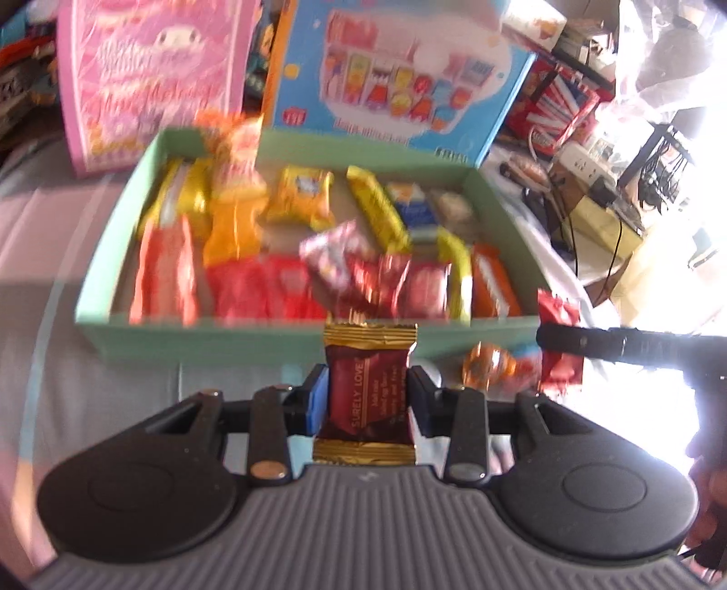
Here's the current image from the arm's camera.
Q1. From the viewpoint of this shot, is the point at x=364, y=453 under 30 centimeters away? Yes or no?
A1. yes

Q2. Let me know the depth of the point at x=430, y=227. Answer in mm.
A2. 350 millimeters

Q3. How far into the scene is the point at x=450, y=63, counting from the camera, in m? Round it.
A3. 0.36 meters

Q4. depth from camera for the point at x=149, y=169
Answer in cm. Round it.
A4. 26 centimeters

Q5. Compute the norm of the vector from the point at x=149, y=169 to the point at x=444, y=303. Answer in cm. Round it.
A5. 30 centimeters

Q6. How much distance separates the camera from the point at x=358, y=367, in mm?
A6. 136 millimeters

